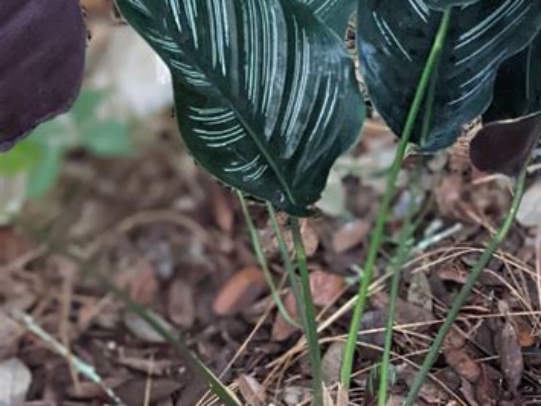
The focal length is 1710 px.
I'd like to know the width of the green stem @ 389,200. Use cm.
0.4 cm
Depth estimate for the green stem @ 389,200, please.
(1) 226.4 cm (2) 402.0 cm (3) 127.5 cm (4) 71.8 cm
(4)
